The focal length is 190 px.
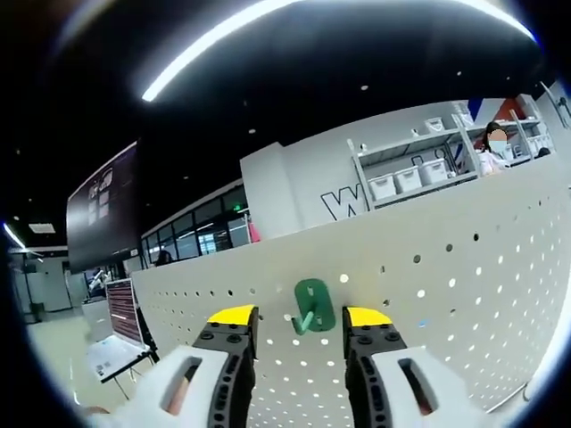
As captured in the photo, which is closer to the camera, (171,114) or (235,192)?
(171,114)

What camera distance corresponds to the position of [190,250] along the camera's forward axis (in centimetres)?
404.5

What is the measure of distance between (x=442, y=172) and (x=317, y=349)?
2.300m

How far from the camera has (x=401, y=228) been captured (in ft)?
0.356

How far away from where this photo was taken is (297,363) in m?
0.133

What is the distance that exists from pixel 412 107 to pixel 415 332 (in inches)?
126.18

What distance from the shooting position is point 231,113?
1.945 metres

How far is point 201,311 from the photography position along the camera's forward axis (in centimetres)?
17.2

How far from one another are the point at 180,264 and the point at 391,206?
0.698 feet

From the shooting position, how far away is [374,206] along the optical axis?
1.862 m

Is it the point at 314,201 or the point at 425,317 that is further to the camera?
the point at 314,201

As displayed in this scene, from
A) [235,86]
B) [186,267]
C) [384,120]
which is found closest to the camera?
[186,267]

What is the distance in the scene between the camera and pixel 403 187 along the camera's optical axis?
178.9 centimetres

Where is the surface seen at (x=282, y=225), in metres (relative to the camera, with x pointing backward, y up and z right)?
(-2.635, -0.082, -0.193)

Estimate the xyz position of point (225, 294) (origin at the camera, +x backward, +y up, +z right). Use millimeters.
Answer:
(-157, -70, -66)

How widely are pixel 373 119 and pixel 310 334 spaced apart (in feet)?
9.663

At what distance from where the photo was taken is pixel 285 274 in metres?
0.136

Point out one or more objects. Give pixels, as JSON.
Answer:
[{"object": "pegboard", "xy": [464, 276]}]
